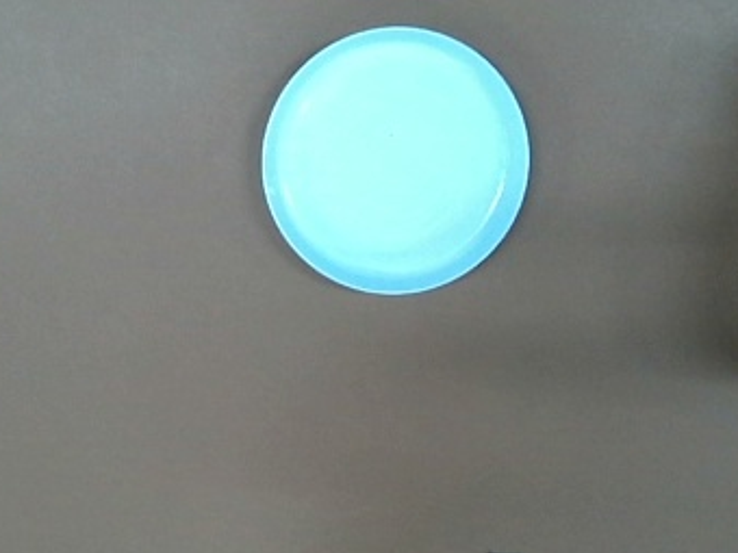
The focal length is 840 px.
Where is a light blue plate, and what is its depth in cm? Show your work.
Position in the image: (398, 146)
Edges: (301, 255), (491, 65)
Size in the image = √((491 − 301)² + (255 − 65)²) = 269 px
Physical size ≈ 18.7 cm
Depth = focal length × physical size / size in the image = 840 × 18.7 / 269 = 58.4 cm
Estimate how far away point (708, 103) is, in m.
0.586
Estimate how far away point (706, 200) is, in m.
0.599
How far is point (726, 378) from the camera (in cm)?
62.2
